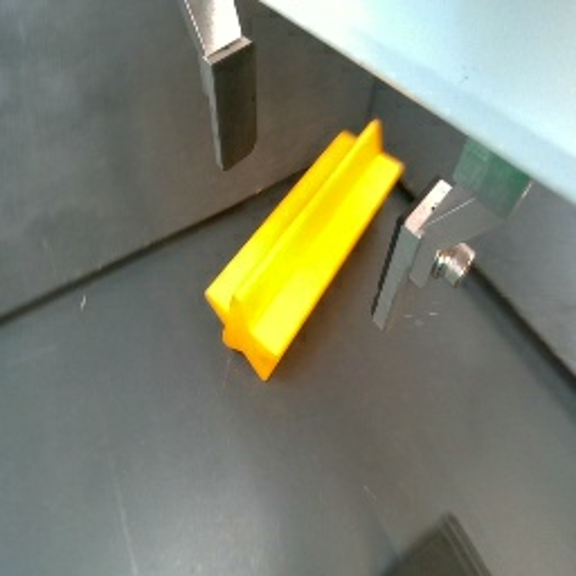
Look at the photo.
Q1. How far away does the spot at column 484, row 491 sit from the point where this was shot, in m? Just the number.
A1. 0.19

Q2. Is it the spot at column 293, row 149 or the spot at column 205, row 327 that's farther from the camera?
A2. spot at column 293, row 149

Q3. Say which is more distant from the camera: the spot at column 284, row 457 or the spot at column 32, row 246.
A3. spot at column 32, row 246

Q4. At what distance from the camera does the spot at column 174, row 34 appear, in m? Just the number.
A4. 0.24

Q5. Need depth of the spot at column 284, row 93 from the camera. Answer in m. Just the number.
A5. 0.28

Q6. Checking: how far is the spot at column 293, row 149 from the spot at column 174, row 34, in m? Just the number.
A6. 0.11

